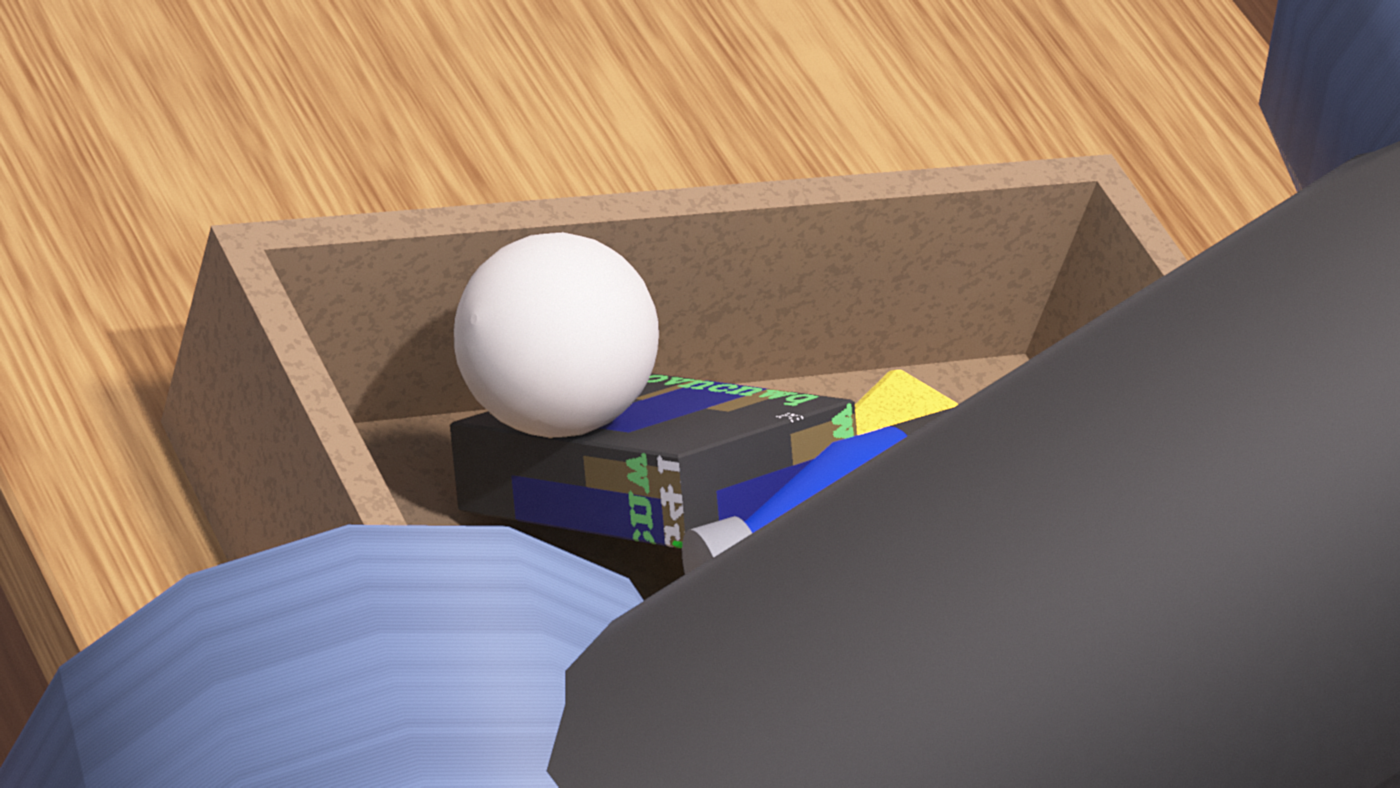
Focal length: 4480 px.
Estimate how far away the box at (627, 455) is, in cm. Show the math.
Physical size ≈ 10.3 cm
Opposite edges: (450, 432), (793, 477)
Size in the image = √((793 − 450)² + (477 − 432)²) = 346 px
Distance from the camera = focal length × physical size ÷ size in the image = 4480 × 10.3 ÷ 346 = 133.4 cm
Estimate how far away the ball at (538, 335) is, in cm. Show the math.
Physical size ≈ 5.6 cm
Opposite edges: (454, 335), (658, 335)
Size in the image = 658 − 454 = 204 px
Distance from the camera = focal length × physical size ÷ size in the image = 4480 × 5.6 ÷ 204 = 123.0 cm
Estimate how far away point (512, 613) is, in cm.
61.6
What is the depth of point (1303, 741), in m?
0.60
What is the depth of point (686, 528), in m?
1.22
